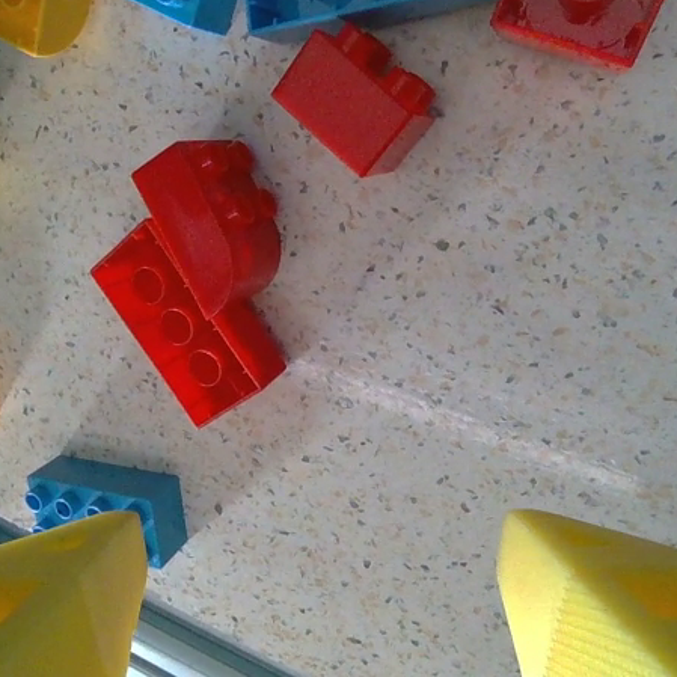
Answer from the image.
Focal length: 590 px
Question: Which direction, right or left, takes the gripper closer to the small red lego near (x=364, y=110)?
Answer: right

Question: So to get the small red lego near (x=364, y=110) to the blue lego near (x=70, y=489), are we moving it closer to the camera or farther from the camera?
Answer: farther

Question: In which horizontal direction in the image must the blue lego near (x=70, y=489) be moved to line up with the gripper?
Answer: right

Question: To put the small red lego near (x=364, y=110) at the blue lego near (x=70, y=489), which way in the frame must it move? Answer with up or down.
Answer: down

